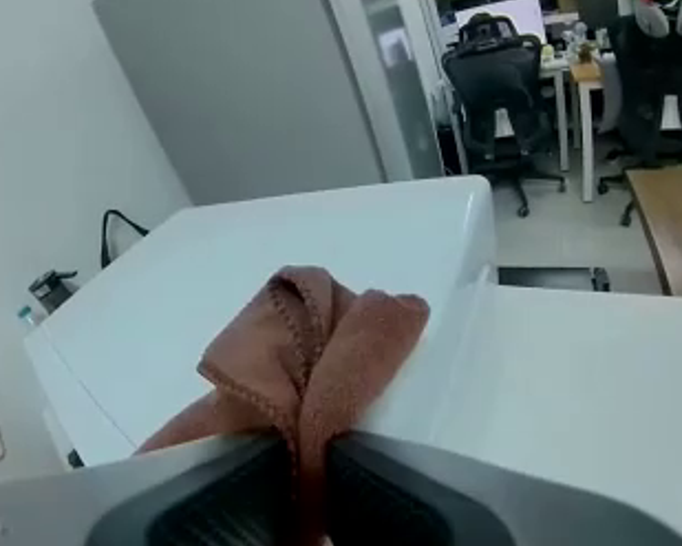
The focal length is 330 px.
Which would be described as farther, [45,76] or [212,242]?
[45,76]

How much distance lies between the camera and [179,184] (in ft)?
2.911

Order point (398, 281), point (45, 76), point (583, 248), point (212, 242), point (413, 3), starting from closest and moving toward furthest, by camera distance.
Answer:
point (398, 281) → point (212, 242) → point (45, 76) → point (583, 248) → point (413, 3)

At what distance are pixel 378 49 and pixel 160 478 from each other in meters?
0.586

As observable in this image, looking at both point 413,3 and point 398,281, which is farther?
point 413,3

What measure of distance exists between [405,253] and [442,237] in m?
0.026

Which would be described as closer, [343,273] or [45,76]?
[343,273]

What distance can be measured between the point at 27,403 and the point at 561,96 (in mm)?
2986

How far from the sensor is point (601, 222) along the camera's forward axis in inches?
65.66

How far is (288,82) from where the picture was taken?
548 mm

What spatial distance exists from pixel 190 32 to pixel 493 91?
1767 mm

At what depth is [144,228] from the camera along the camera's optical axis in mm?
812

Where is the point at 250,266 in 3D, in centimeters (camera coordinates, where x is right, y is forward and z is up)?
(-7.4, 26.7, 0.5)

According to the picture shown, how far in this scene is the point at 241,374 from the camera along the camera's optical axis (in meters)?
0.105

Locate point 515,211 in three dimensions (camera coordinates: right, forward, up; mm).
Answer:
(1096, 1959, 381)

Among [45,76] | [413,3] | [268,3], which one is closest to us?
[268,3]

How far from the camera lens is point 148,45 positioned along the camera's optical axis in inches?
21.79

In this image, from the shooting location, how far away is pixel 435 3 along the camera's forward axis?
242.2 centimetres

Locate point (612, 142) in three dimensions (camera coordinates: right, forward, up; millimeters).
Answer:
(2228, 2218, 1038)

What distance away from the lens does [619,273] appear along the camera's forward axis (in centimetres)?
138.8

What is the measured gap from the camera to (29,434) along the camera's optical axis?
576mm

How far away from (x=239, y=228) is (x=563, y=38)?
2.778 m

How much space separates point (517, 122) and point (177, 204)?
1.897 metres
